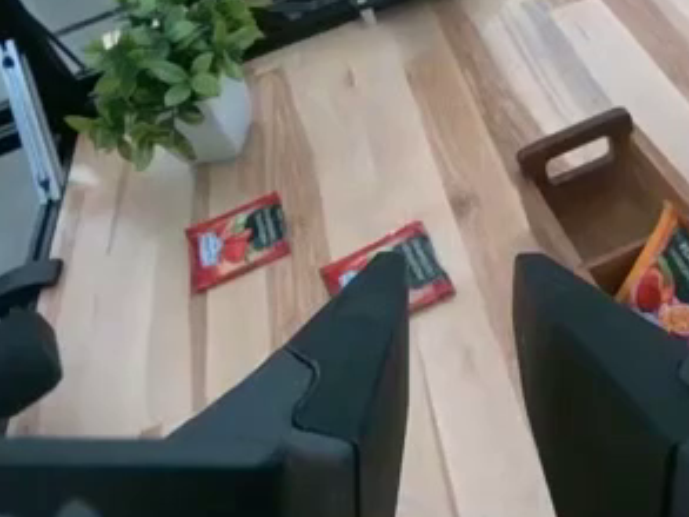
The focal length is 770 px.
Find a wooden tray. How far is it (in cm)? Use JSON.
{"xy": [607, 193], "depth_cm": 46.0}
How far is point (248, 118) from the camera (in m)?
0.653
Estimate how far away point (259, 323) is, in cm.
49.1
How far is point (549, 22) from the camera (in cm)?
63.6
